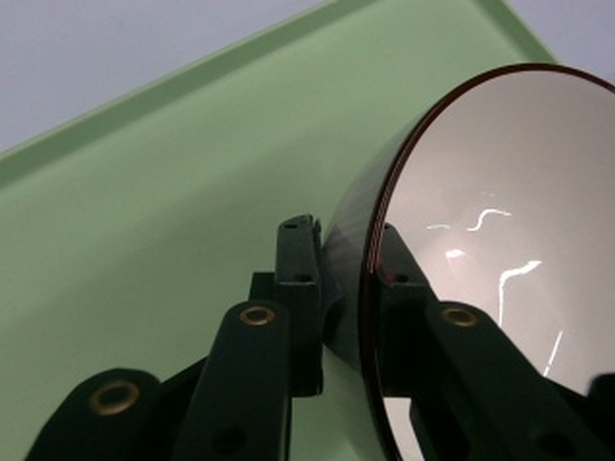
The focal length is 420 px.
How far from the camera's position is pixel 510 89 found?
150 mm

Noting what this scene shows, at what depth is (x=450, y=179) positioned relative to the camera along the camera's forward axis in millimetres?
182

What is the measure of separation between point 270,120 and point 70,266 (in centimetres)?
14.2

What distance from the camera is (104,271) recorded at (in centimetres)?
20.7

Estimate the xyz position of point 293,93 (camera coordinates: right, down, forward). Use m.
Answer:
(-0.010, -0.090, 0.272)

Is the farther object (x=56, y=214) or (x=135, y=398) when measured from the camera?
(x=56, y=214)

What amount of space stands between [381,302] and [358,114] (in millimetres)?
217

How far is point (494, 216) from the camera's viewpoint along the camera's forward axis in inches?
7.66

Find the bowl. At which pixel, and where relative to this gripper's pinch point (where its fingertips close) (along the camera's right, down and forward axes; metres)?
[537,239], offset (0.101, -0.004, 0.083)

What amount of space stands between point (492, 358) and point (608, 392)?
0.017 meters

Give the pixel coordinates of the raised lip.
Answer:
(123, 106)

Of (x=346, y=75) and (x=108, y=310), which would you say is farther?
(x=346, y=75)

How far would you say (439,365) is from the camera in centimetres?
7.2

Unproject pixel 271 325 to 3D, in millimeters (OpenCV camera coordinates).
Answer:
(-6, 17, 74)

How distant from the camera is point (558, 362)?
0.189 m

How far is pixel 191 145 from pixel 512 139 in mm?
169

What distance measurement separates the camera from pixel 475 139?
0.565 ft

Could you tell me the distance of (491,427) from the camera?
55 mm

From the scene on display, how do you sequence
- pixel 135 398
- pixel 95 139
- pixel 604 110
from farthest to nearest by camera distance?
pixel 95 139 → pixel 604 110 → pixel 135 398
